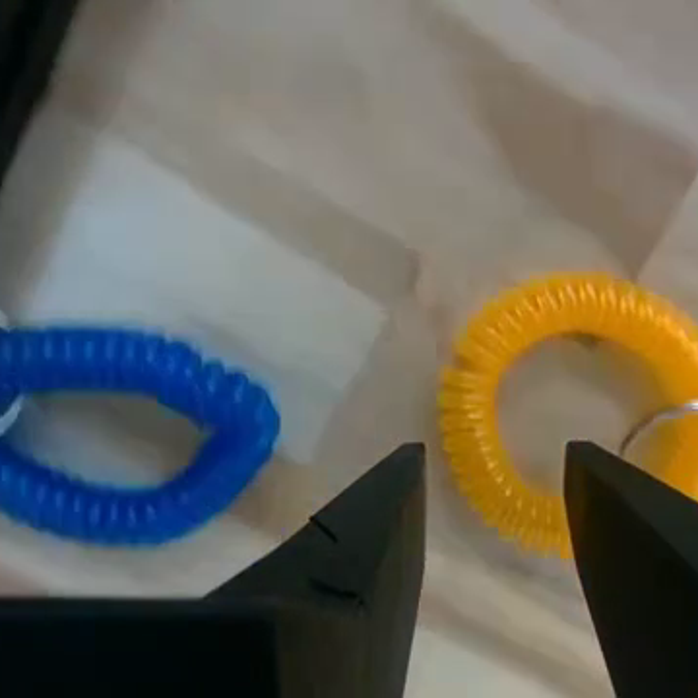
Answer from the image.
(1) Relative to my fingertips, how far to the side is the blue coil @ [6, 365], in centimeters? Round it. Tell me briefly.
Solution: 8 centimetres left, more or less.
(2) depth of the blue coil @ [6, 365]
Measure in centimeters. Round it. Tell me briefly.
Solution: The blue coil @ [6, 365] sits about 10 centimetres away.
